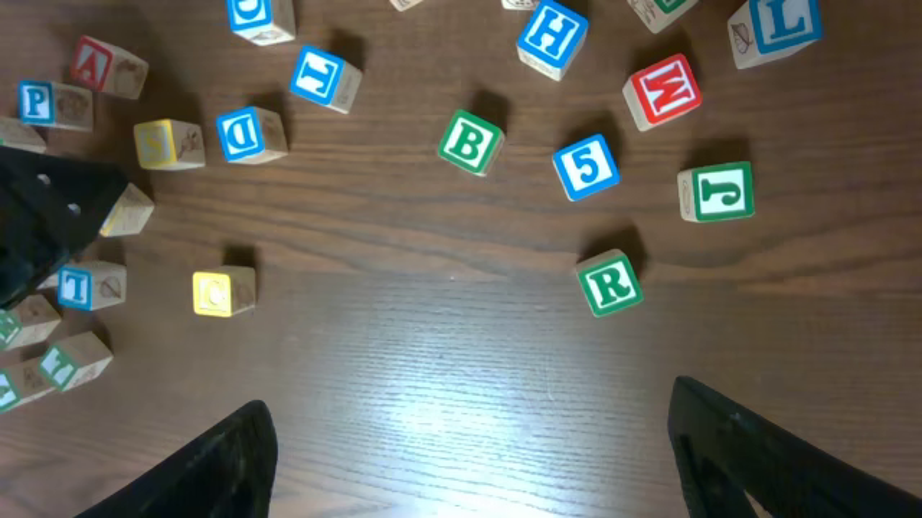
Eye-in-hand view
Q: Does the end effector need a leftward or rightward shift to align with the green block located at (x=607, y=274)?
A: right
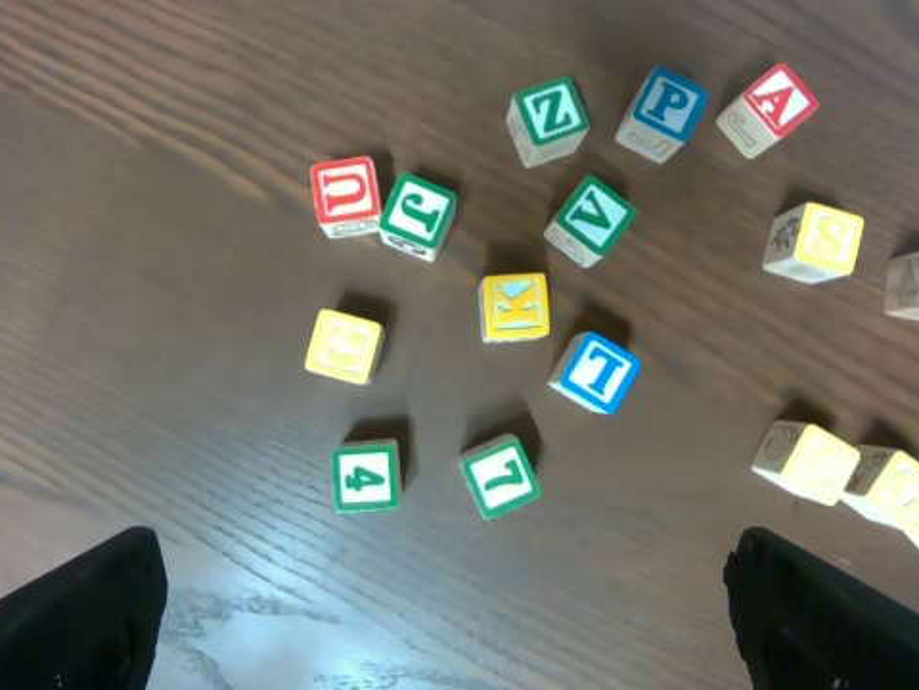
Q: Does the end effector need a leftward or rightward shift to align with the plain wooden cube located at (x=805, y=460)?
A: right
